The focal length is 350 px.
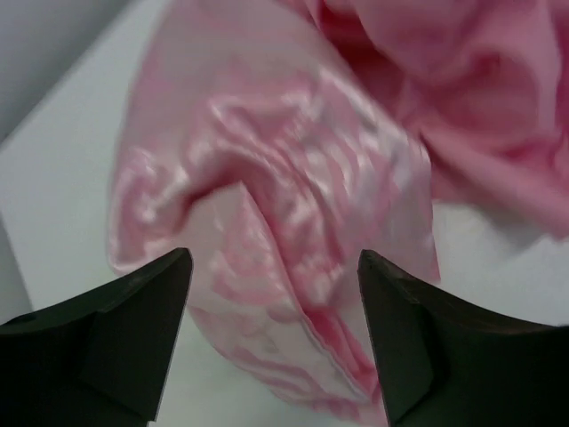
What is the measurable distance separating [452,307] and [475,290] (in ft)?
0.596

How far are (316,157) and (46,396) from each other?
184 mm

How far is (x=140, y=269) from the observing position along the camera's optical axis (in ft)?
0.386

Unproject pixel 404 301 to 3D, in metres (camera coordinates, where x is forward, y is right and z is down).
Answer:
(0.087, 0.030, 0.021)

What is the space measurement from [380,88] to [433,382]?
23.9 centimetres

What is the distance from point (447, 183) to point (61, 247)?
0.451 metres

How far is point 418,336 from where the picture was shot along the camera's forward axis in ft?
0.252

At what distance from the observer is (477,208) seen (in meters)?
0.242

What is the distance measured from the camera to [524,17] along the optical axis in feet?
0.557

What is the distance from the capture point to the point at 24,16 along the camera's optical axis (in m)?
0.378

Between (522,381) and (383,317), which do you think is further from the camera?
(383,317)

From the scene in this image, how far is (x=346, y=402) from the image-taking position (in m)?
0.267

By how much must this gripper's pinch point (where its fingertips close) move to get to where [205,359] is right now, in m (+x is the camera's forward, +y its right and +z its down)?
(0.180, -0.071, 0.118)

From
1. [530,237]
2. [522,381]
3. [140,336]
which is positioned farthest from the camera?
[530,237]

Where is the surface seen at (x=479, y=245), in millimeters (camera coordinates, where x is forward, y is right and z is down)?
(239, 134, 19)

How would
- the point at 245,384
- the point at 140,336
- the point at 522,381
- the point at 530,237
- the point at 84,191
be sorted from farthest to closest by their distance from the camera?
1. the point at 84,191
2. the point at 245,384
3. the point at 530,237
4. the point at 140,336
5. the point at 522,381

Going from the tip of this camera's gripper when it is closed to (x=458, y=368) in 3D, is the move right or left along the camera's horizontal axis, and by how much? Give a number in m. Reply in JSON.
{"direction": "right", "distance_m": 0.035}

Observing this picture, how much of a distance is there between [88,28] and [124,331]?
0.466 m

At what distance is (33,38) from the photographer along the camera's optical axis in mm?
398

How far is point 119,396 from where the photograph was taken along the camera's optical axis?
85 mm

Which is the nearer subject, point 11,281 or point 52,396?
point 52,396

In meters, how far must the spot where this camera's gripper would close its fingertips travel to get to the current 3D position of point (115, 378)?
0.078

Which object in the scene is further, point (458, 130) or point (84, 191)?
point (84, 191)

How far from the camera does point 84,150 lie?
1.436ft

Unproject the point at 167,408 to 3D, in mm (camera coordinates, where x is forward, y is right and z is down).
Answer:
(343, -119, 190)

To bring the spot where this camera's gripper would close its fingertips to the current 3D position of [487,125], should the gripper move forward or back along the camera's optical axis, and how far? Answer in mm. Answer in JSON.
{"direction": "forward", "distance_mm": 66}

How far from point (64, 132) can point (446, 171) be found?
1.538 ft
